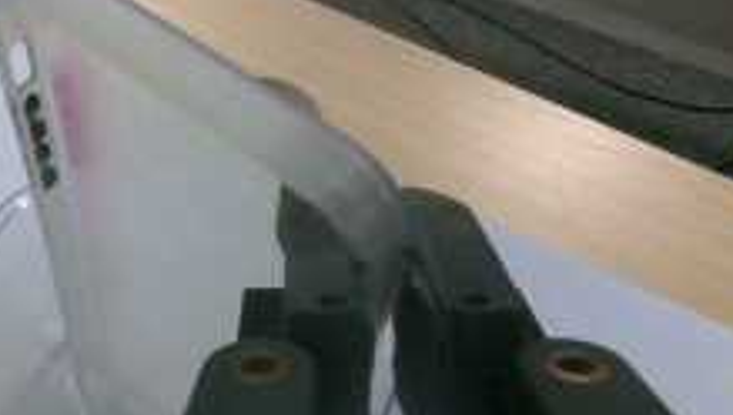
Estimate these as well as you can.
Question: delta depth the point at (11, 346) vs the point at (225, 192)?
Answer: Approximately 4.6 inches.

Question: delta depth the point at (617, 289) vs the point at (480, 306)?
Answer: Approximately 7.8 inches.

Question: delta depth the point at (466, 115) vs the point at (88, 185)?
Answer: Approximately 9.0 inches.

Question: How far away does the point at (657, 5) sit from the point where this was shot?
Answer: Around 63.4 inches.

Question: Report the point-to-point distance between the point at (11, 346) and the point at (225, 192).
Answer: Approximately 6.0 inches.

